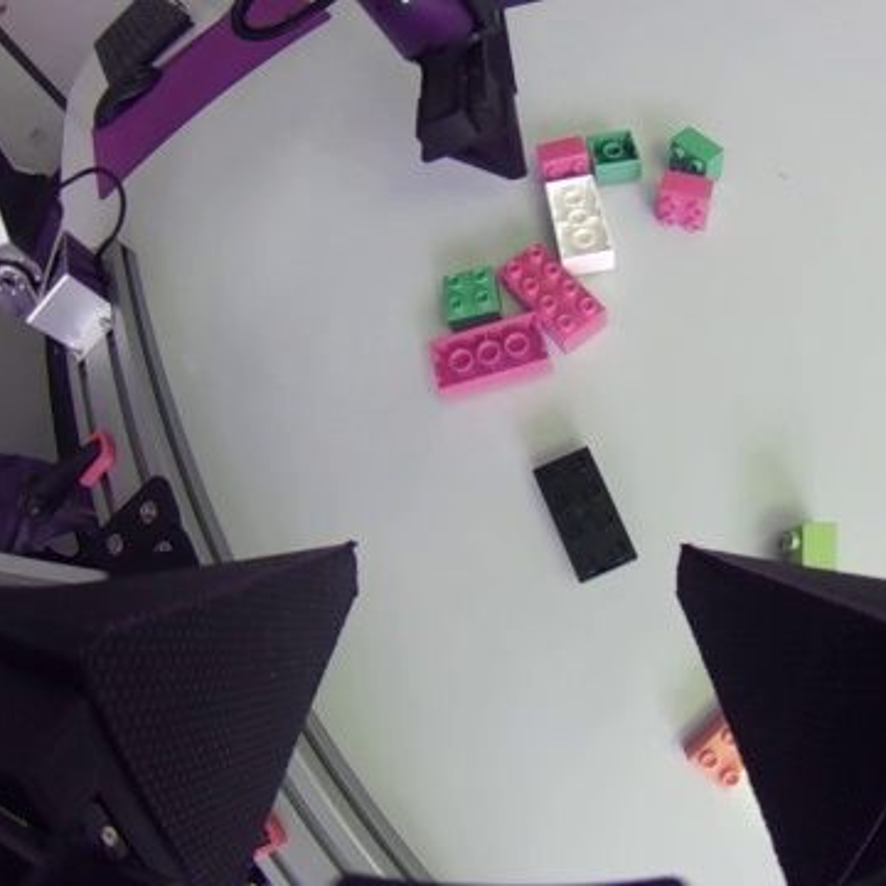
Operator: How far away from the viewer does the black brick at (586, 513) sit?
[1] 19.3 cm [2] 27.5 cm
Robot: 2
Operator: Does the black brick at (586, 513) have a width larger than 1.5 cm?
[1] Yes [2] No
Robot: 1
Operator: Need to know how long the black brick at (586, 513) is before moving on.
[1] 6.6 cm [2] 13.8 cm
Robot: 1
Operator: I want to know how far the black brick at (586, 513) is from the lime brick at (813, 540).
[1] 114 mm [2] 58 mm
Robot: 1
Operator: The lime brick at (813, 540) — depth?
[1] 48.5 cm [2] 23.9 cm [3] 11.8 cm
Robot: 2
